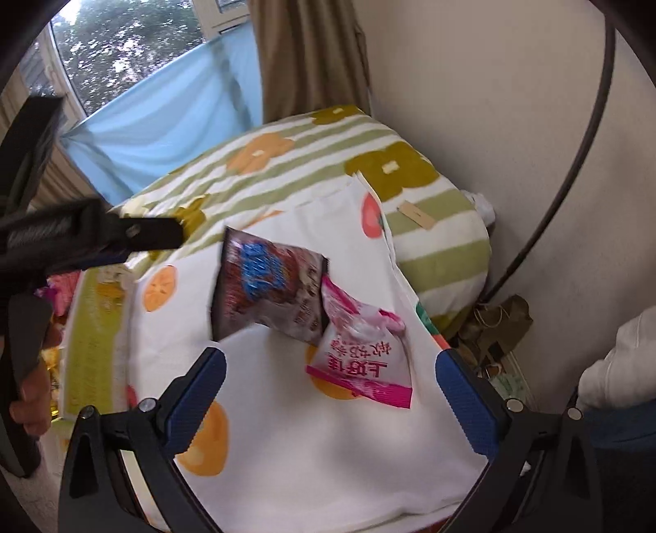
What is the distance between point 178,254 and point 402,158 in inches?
28.21

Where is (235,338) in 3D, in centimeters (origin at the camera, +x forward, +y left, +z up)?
(27.6, 10.8, -7.1)

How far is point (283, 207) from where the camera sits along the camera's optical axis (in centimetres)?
66.4

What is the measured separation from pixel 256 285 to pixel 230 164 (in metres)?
0.883

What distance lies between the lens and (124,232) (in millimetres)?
76

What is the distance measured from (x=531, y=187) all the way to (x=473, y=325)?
1.322 ft

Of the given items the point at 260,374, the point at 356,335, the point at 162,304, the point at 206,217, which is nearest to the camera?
the point at 356,335

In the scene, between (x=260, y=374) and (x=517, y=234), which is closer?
(x=260, y=374)

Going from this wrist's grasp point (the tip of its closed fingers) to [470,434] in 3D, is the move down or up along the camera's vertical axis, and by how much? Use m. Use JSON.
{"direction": "down", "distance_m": 0.022}

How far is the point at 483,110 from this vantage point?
476mm

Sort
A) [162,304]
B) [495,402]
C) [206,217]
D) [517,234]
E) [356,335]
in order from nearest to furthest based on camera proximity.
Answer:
[495,402] < [356,335] < [162,304] < [517,234] < [206,217]

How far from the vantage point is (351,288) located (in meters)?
0.276

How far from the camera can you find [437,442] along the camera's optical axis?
16.8cm

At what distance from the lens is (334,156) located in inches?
29.49

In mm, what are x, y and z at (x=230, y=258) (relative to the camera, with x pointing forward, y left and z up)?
(208, 84, 17)

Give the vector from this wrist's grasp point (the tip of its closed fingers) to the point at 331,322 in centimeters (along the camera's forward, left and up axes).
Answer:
(9.9, -0.3, -0.4)

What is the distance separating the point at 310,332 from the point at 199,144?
57.56 inches

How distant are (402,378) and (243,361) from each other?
16.8cm

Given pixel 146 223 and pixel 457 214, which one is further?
pixel 457 214

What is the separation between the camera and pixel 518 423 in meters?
0.052

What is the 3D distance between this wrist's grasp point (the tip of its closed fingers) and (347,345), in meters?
0.085

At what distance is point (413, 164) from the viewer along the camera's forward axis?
62.6 centimetres

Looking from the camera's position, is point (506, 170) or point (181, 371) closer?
point (181, 371)

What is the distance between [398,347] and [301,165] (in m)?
0.726

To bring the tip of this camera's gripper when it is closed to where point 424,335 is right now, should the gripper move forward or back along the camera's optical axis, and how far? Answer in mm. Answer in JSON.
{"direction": "forward", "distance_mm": 55}

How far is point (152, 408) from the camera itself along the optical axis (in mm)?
60

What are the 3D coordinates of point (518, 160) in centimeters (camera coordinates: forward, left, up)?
(44.9, -48.6, 29.6)
